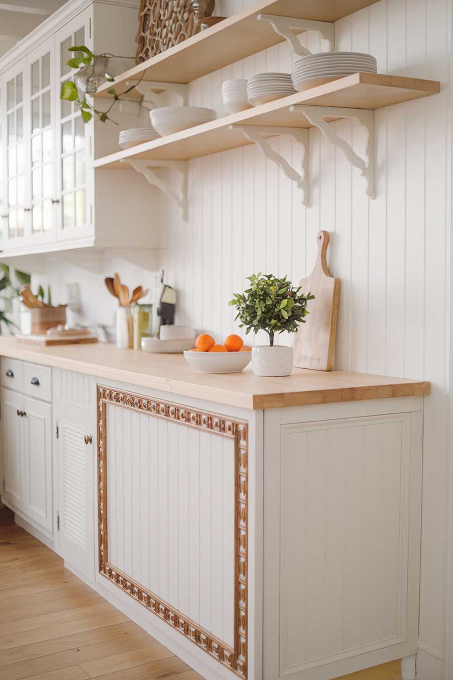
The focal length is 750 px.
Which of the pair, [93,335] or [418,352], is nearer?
[418,352]

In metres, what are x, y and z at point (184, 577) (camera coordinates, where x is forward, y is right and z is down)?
(2.29, -0.13, 0.72)

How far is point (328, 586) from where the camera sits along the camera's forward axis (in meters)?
2.05

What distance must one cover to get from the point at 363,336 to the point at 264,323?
1.08ft

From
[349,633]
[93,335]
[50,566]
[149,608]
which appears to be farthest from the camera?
[93,335]

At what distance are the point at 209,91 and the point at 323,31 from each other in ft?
2.73

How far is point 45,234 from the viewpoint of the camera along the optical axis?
3.96m

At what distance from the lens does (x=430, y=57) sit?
6.91ft

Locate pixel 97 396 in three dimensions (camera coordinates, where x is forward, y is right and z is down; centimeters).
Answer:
(283, -48, 21)

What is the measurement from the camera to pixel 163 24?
10.4ft

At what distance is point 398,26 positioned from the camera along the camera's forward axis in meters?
2.21

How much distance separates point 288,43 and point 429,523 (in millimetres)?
1671

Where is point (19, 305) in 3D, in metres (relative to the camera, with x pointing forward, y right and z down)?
(5.59, -1.54, -0.25)

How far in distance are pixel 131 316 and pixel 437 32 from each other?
2041 mm

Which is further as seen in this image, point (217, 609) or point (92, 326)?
point (92, 326)

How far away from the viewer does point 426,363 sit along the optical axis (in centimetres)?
215

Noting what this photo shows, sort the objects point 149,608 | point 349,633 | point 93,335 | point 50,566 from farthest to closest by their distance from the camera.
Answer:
point 93,335 > point 50,566 > point 149,608 > point 349,633

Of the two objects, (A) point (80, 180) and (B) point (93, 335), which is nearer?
(A) point (80, 180)

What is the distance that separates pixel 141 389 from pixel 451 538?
42.8 inches

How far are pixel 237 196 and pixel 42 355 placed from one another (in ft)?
3.59

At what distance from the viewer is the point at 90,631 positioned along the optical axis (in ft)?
8.52

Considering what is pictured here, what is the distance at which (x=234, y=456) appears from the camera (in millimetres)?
2014

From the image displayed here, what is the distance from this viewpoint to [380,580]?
2145mm
